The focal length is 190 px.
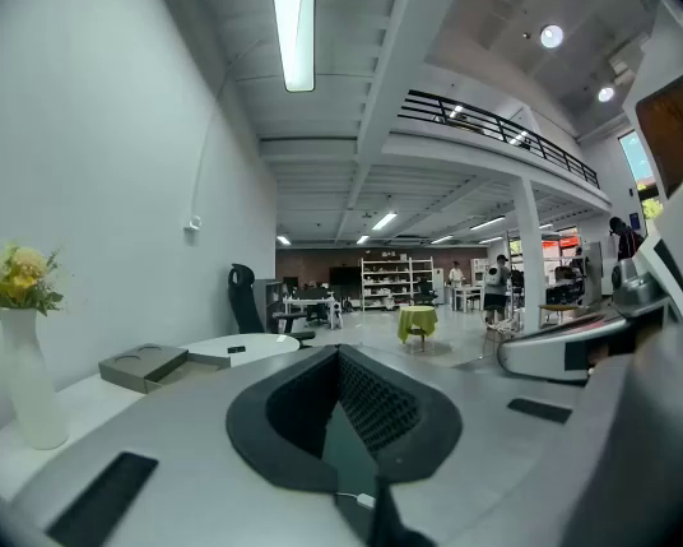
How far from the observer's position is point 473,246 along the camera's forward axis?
531.3 cm

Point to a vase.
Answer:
[21, 350]

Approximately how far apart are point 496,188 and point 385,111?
3.10 metres

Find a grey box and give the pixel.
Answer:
(145,369)

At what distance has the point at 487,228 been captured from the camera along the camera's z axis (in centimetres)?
453.8

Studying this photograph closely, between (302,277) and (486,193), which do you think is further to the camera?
(302,277)

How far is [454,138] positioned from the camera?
5.863 feet

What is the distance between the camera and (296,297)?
481.7 cm

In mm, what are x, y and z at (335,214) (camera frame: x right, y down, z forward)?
(-125, -1296, 4097)

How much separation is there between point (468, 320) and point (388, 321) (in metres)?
2.02

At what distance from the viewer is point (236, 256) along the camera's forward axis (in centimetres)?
145.1

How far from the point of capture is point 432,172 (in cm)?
258.5

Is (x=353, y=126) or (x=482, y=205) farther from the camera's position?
(x=482, y=205)

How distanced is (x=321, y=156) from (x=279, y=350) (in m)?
1.98

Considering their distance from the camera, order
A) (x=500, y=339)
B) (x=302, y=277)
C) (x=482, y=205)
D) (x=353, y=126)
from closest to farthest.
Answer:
(x=353, y=126), (x=500, y=339), (x=482, y=205), (x=302, y=277)

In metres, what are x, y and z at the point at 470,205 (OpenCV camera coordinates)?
(2.947, -1.470, 3.716)

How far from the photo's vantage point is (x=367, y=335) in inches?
149.34

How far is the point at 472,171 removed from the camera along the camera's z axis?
2.08 metres

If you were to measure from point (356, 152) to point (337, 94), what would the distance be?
701 millimetres
